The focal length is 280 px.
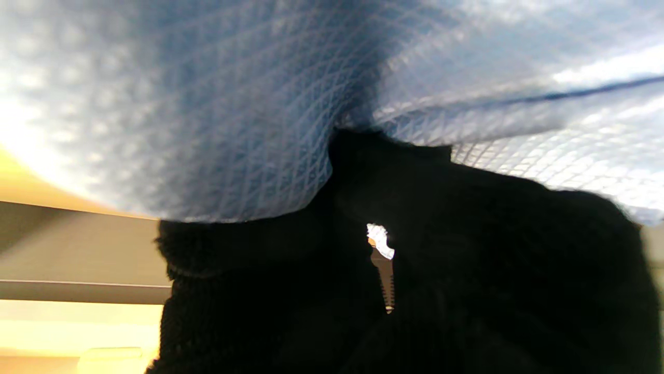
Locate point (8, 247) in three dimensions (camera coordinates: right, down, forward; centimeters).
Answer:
(-48.6, 9.3, 41.2)

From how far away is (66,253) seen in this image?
1.445 ft

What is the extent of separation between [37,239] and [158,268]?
0.580 ft

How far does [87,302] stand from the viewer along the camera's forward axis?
437 mm

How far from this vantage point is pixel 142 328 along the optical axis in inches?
17.23

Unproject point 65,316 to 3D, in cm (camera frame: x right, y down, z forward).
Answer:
(-40.0, 19.4, 41.4)

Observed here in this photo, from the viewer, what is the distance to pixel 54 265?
433mm

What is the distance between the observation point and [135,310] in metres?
0.44

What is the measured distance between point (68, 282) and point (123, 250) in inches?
3.27

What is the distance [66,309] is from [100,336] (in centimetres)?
6.7

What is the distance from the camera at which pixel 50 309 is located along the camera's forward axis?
412 mm

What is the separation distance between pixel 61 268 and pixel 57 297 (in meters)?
0.04

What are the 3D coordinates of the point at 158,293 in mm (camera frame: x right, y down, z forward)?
(-293, 180, 469)

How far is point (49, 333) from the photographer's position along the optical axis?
0.40 metres

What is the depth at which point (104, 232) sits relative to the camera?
1.518ft

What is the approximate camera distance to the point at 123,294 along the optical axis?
0.45 metres
